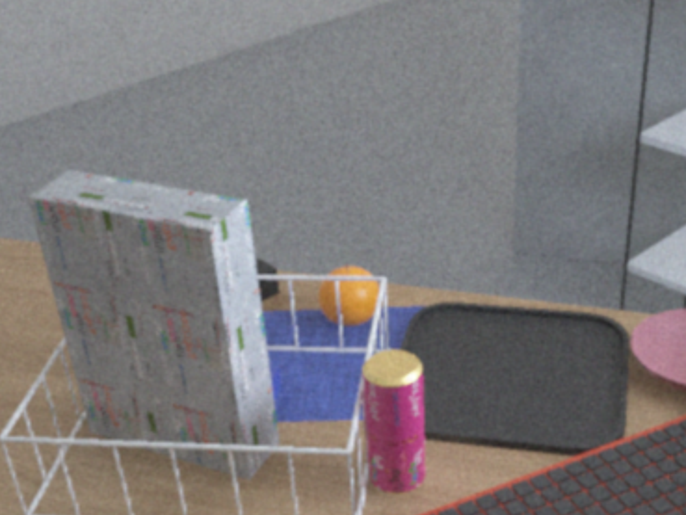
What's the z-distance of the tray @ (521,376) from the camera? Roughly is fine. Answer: 107 centimetres
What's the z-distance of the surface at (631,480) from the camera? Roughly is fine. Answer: 90 centimetres
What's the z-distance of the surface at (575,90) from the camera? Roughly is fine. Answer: 258 centimetres
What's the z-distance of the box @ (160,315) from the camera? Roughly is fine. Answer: 90 centimetres
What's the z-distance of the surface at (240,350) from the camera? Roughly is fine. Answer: 90 centimetres
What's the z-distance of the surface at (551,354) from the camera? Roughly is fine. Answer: 110 centimetres
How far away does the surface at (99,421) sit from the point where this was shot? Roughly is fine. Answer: 102 centimetres
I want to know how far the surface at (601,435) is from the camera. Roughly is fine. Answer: 98 centimetres
